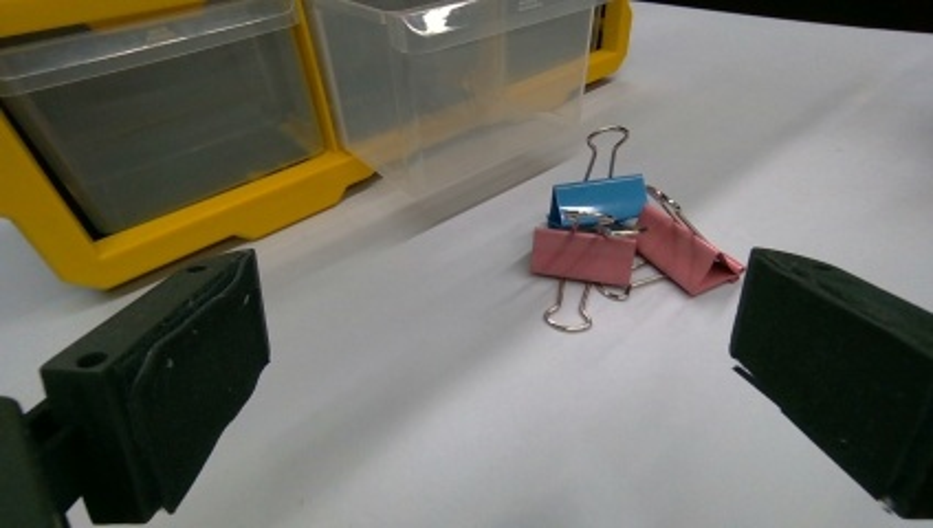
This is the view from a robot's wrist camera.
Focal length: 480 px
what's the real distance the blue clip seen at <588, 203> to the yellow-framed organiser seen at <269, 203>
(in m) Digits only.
0.157
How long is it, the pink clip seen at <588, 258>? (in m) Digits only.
0.040
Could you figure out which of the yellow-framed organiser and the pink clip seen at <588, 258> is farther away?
yellow-framed organiser
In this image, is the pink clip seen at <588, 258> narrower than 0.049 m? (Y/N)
Y
